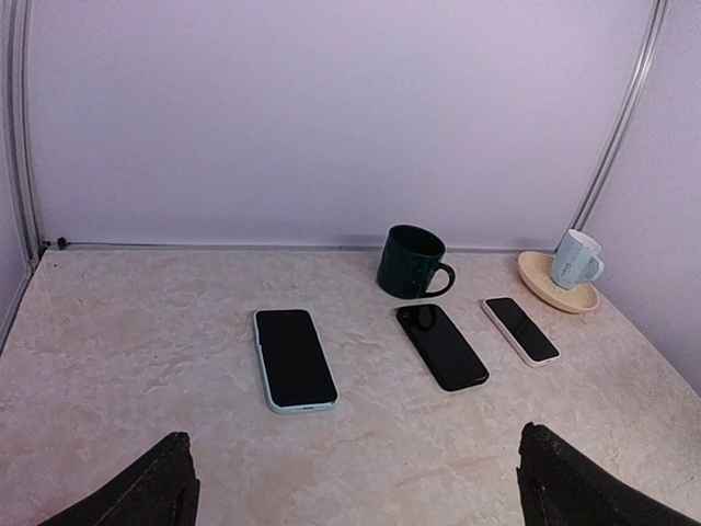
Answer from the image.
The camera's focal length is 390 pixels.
Is the width of the dark green mug near (410, 261) above 0.09m? (Y/N)
Answer: Y.
Of the light blue case near (292, 359) and the pink case near (521, 329), which lies nearer to the camera?
Answer: The light blue case.
